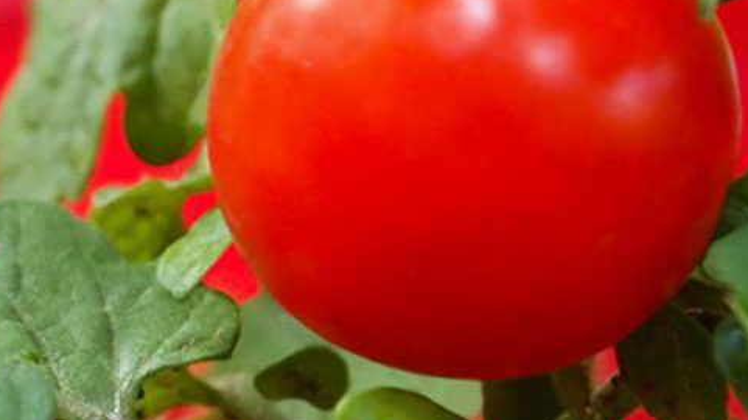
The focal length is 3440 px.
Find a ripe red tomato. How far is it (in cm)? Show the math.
Pixel: (473, 129)
Endpoints: (209, 119), (734, 137)
Size in the image = √((734 − 209)² + (137 − 119)²) = 525 px
True size ≈ 2.7 cm
Depth = focal length × true size ÷ size in the image = 3440 × 2.7 ÷ 525 = 17.7 cm
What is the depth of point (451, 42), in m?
0.17
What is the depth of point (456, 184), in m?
0.17
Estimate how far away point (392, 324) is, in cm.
17.8
